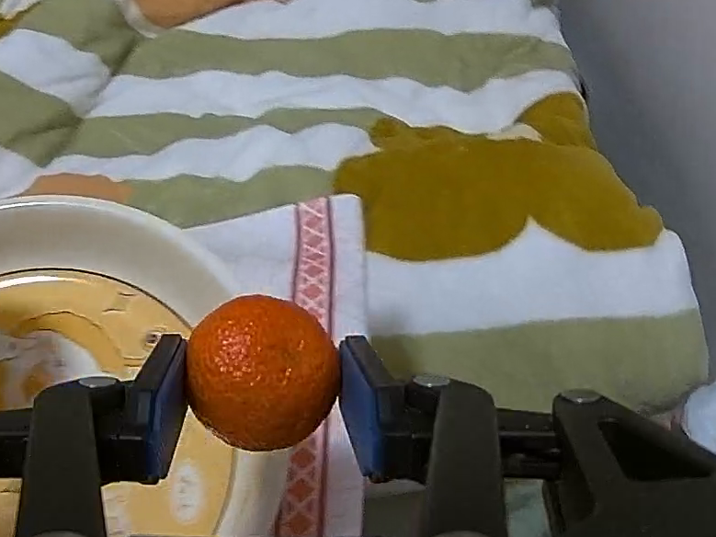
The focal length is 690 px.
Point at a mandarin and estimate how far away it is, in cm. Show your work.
Pixel: (264, 371)
Edges: (264, 294), (264, 451)
Size in pixels = 451 - 294 = 157 px
Actual size ≈ 3.2 cm
Depth = focal length * actual size / size in pixels = 690 * 3.2 / 157 = 14.1 cm
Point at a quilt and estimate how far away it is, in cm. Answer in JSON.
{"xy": [158, 84], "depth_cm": 69.2}
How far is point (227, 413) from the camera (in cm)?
12.8
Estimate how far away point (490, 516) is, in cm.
6.3
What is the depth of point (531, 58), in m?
0.64
